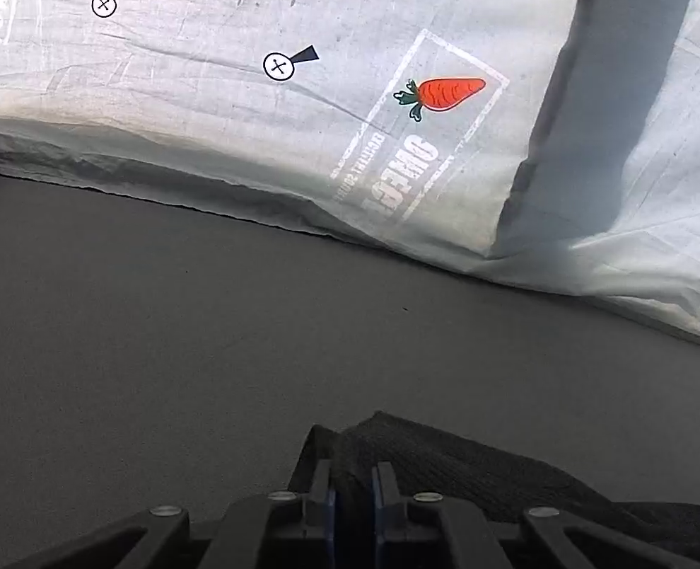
| point x=486, y=114 or point x=462, y=531 in front | Point x=462, y=531. |
| point x=298, y=108 range from camera | 44.6 centimetres. |
| viewer distance to point x=303, y=207 | 46.7 centimetres. |
| viewer distance to point x=506, y=289 | 45.9 centimetres. |
| point x=20, y=94 depth (from camera) | 47.4 centimetres. |
| point x=447, y=372 camera range | 35.3 centimetres. |
